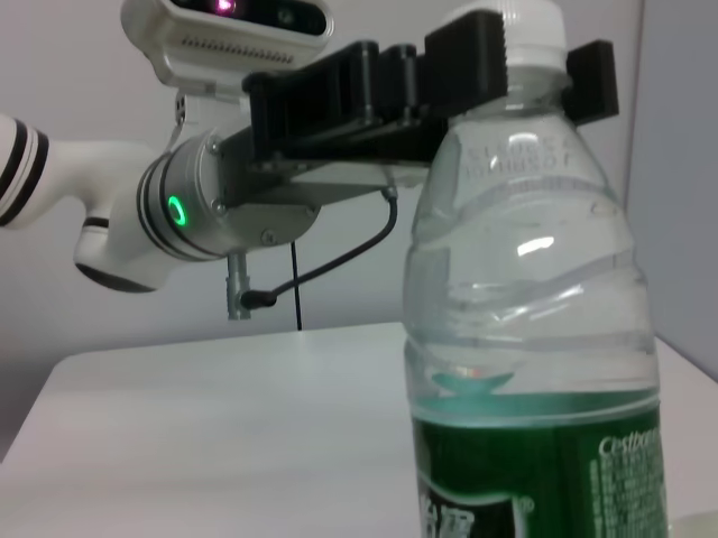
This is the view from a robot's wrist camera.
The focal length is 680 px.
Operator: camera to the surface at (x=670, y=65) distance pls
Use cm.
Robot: ~63 centimetres
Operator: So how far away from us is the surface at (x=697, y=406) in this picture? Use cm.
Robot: ~56 centimetres
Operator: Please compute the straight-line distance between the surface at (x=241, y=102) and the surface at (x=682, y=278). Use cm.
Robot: ~52 centimetres
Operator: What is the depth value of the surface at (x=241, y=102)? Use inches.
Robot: ~11 inches
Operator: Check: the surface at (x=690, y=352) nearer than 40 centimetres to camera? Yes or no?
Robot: no
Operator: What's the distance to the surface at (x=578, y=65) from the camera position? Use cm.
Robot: ~12 centimetres
